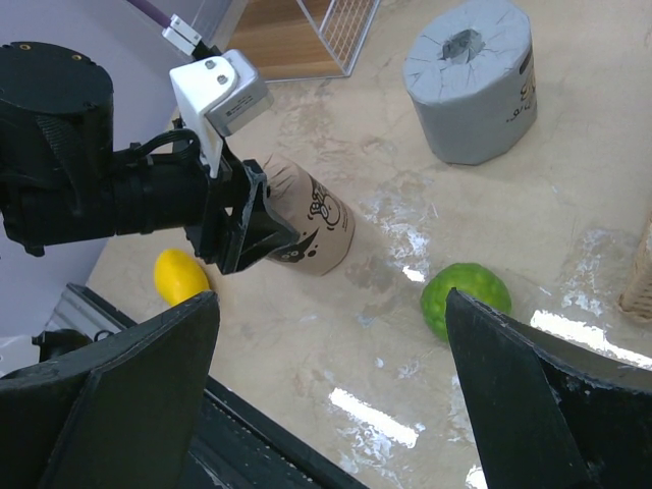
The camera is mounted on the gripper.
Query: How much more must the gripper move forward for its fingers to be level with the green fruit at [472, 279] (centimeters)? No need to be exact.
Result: 11cm in the pointing direction.
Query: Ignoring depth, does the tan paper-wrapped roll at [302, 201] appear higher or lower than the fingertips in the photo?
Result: The tan paper-wrapped roll at [302, 201] is higher in the photo.
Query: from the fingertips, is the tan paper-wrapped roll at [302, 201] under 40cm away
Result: yes
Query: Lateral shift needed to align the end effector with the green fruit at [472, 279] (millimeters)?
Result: 112mm right, approximately.
